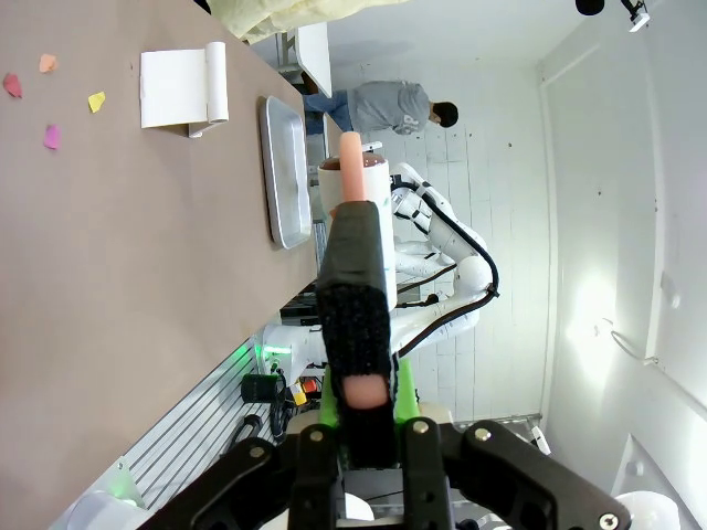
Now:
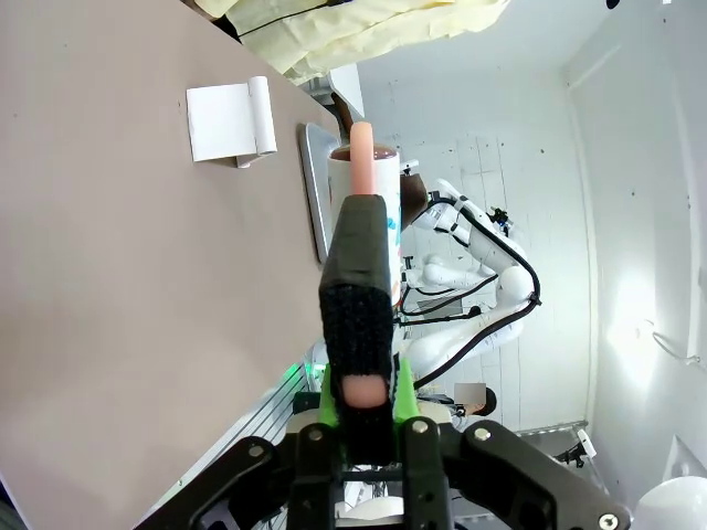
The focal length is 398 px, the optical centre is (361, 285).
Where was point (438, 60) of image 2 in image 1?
[412, 46]
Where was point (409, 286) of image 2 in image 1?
hidden
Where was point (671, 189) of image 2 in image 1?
[638, 191]
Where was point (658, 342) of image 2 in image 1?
[617, 341]
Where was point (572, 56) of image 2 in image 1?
[549, 53]
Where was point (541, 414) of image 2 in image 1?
[495, 405]
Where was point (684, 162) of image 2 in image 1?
[654, 166]
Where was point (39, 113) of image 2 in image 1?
out of view
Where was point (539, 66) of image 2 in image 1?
[515, 61]
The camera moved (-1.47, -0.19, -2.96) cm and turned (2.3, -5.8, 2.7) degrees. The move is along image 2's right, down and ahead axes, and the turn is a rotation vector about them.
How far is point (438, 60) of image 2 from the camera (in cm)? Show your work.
Match in image 1: (412, 46)
Lens distortion: too large to triangulate
Depth by eye ≈ 343.1 cm
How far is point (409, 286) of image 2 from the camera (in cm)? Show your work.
Match in image 1: hidden, so can't triangulate
Depth by eye ≈ 242.8 cm
